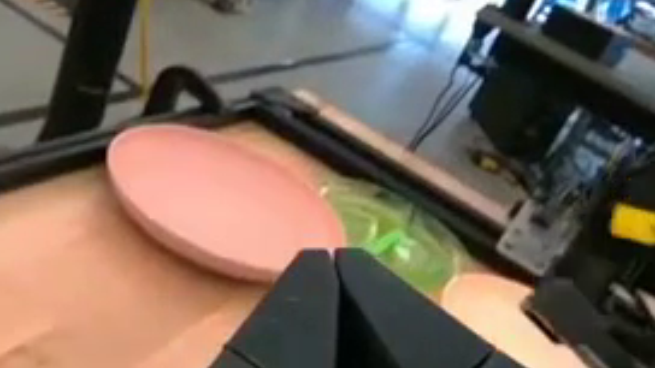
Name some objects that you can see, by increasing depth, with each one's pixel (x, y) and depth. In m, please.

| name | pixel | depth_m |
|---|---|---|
| pink plate | [213, 200] | 0.630 |
| green bowl | [405, 239] | 0.705 |

